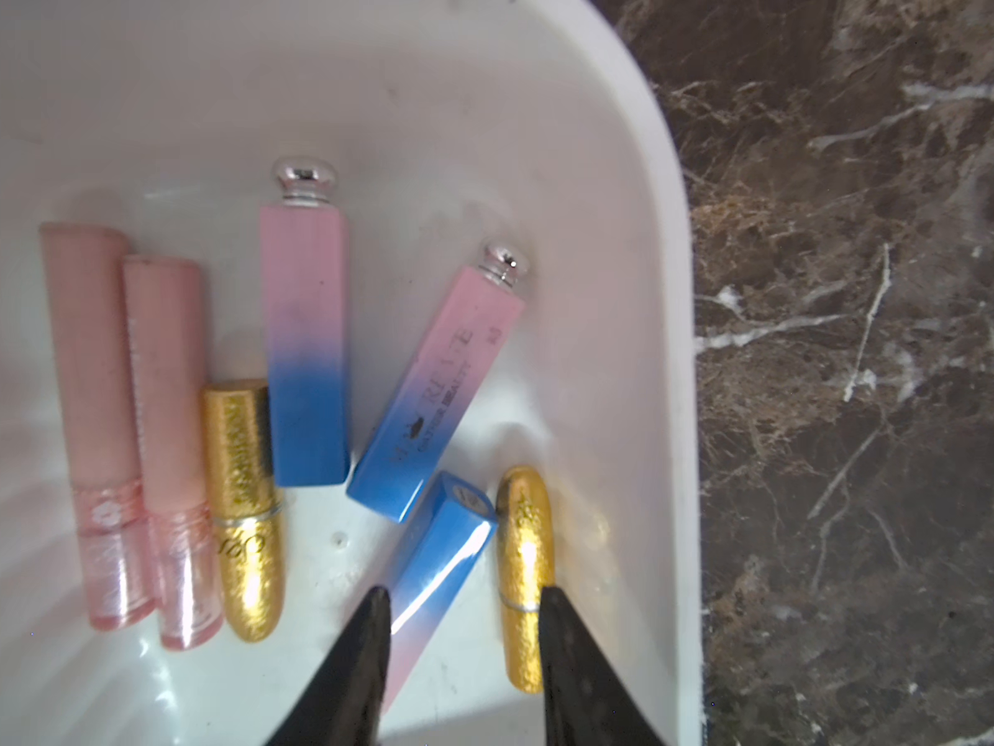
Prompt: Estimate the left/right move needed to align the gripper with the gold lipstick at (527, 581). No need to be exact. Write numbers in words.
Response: two centimetres to the right

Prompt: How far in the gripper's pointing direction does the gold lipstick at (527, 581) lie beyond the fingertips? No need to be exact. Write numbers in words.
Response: three centimetres

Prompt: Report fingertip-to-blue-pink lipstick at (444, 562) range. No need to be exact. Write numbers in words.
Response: three centimetres

